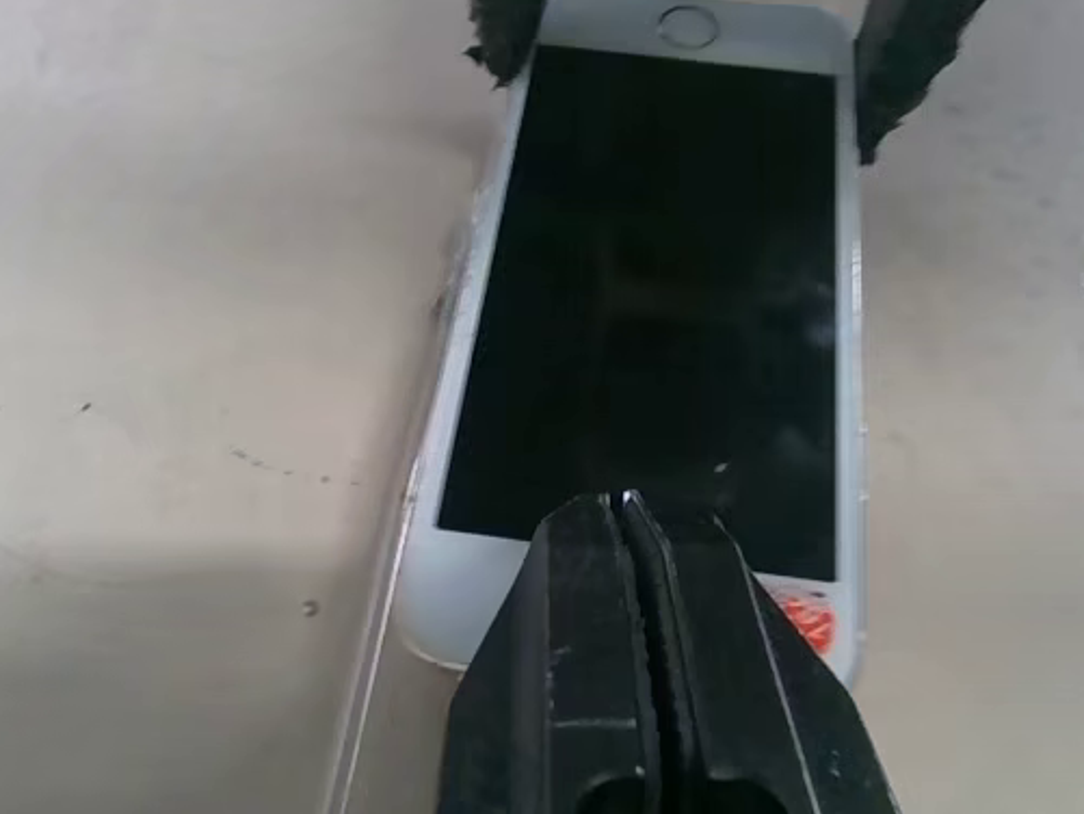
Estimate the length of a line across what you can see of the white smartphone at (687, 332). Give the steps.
Actual size ≈ 5.5 cm
Endpoints: (451, 324), (857, 339)
Apparent size = √((857 - 451)² + (339 - 324)²) = 406 px
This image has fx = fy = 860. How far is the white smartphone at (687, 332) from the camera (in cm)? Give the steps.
Distance = focal length · actual size / apparent size = 860 · 5.5 / 406 = 11.7 cm
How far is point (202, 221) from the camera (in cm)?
13.3
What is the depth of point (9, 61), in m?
0.150
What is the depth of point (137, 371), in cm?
12.3
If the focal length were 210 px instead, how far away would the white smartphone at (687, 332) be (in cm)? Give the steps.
Distance = focal length · actual size / apparent size = 210 · 5.5 / 406 = 2.8 cm
